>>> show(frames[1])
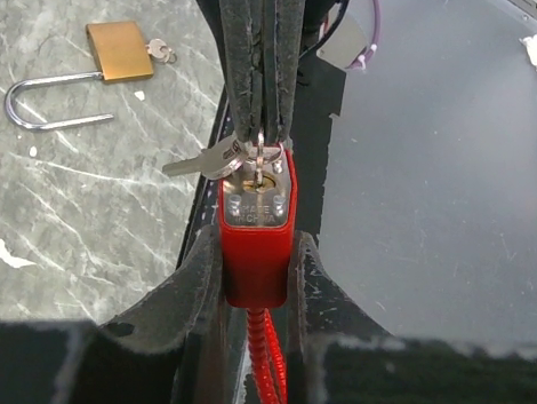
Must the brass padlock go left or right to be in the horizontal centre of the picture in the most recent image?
right
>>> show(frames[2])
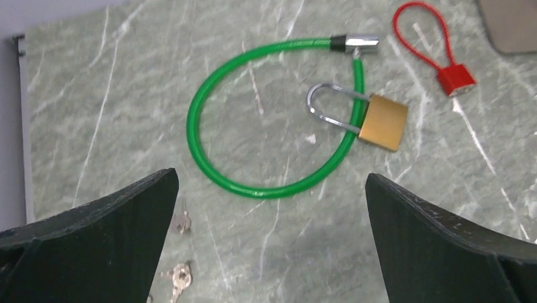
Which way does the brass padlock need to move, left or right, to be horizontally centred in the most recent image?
left
